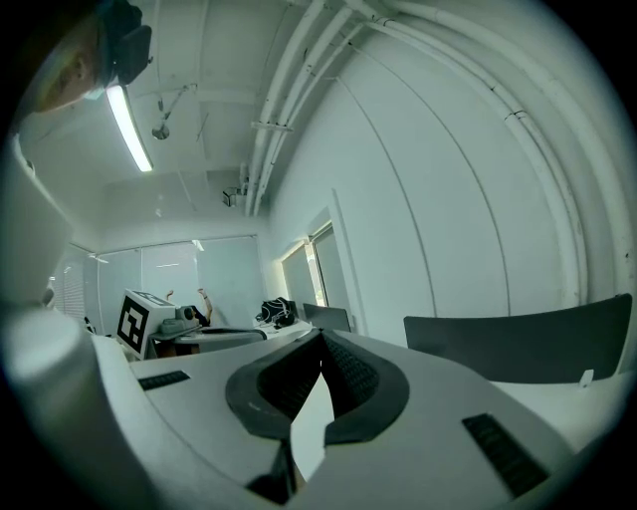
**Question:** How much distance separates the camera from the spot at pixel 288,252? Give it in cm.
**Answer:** about 240.4cm

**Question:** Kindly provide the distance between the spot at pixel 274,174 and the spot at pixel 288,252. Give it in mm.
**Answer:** about 1461mm

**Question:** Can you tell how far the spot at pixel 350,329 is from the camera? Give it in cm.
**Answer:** about 103.5cm

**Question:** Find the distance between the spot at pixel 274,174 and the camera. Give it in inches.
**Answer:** about 97.3in

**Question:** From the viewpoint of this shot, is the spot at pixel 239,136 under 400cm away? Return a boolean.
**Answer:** true

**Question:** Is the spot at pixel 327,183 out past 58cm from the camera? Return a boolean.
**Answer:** true

